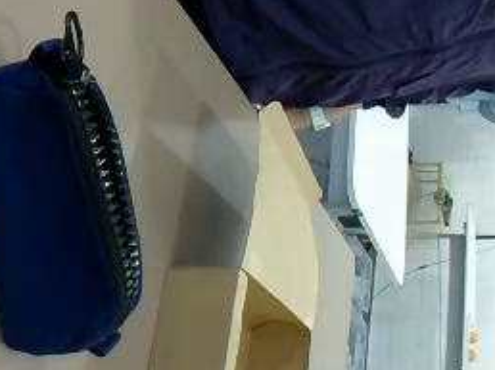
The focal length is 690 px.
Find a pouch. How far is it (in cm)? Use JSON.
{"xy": [48, 209], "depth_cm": 46.1}
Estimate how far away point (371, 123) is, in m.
1.527
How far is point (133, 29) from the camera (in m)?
0.652
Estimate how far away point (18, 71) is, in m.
0.443
